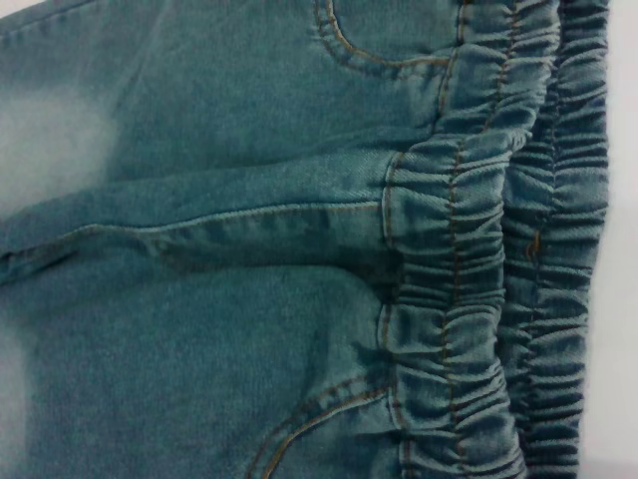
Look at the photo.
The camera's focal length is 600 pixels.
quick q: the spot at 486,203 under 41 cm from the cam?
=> yes
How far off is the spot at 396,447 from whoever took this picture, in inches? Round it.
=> 8
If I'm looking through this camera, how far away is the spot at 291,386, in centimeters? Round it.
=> 24
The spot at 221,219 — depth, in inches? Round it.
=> 10
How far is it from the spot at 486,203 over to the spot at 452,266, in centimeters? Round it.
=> 3
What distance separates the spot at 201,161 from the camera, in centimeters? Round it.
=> 31
